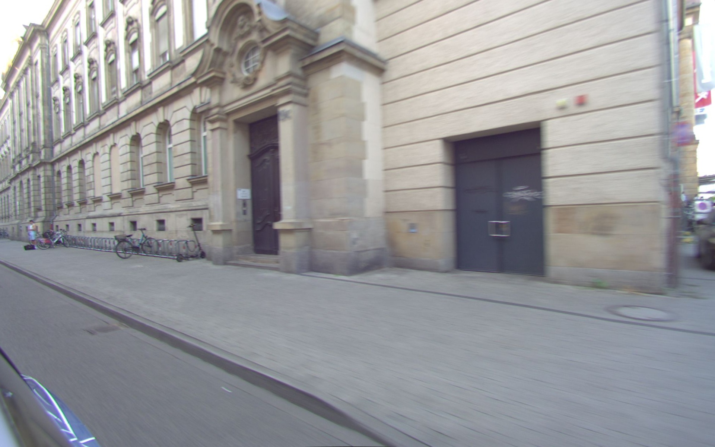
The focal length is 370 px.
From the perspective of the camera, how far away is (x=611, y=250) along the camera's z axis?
6.44m

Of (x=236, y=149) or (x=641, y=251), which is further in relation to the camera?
(x=236, y=149)

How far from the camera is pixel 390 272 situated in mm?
8995

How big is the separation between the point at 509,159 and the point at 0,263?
20662mm

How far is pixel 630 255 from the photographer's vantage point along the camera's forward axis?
6.27 meters

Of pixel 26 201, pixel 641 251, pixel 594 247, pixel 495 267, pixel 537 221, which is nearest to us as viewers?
pixel 641 251

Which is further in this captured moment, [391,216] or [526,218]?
[391,216]

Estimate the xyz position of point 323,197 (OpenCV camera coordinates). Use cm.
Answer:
(-70, -59, 909)

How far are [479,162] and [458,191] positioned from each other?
817 mm

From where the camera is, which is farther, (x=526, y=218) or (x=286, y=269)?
(x=286, y=269)

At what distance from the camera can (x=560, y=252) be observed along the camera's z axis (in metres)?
6.94

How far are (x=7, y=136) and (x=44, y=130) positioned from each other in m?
25.6

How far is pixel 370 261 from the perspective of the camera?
905 cm

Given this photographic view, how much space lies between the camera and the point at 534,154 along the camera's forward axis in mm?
7872

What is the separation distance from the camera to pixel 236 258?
11295 mm

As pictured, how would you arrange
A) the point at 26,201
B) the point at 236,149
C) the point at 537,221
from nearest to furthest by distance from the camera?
the point at 537,221 < the point at 236,149 < the point at 26,201

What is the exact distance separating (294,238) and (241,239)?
316cm

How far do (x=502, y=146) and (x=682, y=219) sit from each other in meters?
3.39

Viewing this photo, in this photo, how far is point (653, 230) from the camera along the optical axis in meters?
6.09

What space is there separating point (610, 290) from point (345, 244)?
510 centimetres

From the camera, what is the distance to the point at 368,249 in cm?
904

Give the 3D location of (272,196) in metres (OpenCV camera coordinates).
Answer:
(-2.33, -0.73, 10.86)

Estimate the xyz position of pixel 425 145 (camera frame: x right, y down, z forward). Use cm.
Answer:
(175, -177, 881)
